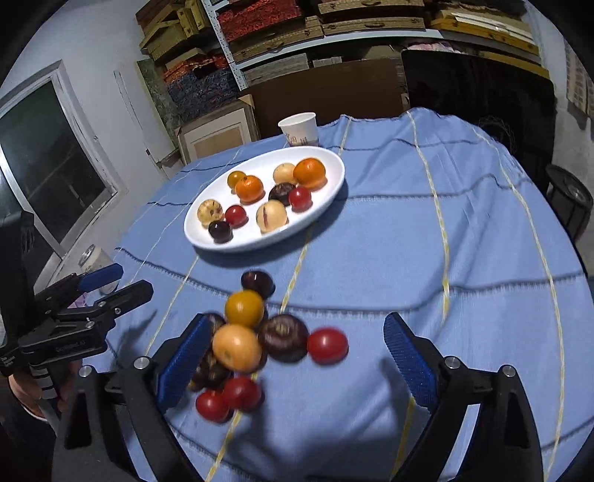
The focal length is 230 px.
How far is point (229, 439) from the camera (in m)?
0.139
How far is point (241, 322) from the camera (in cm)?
19.0
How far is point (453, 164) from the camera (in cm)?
28.7
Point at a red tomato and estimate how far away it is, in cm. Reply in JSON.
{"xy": [326, 343], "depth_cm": 16.0}
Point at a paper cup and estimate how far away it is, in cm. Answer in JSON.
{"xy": [300, 128], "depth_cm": 36.8}
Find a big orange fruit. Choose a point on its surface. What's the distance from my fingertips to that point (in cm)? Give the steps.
Where the fingertips would meet: at (300, 315), depth ≈ 12.9 cm
Big orange fruit: at (310, 171), depth ≈ 30.5 cm
Forward = object depth - fingertip depth = 30.5 - 12.9 = 17.6 cm
Right of the fingertips ≈ 1.5 cm
Down from the fingertips ≈ -15.0 cm
Straight-line distance = √(forward² + right² + down²) = √(17.6² + 1.5² + (-15.0)²) = 23.2 cm
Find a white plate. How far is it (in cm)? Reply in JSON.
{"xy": [252, 241], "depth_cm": 24.1}
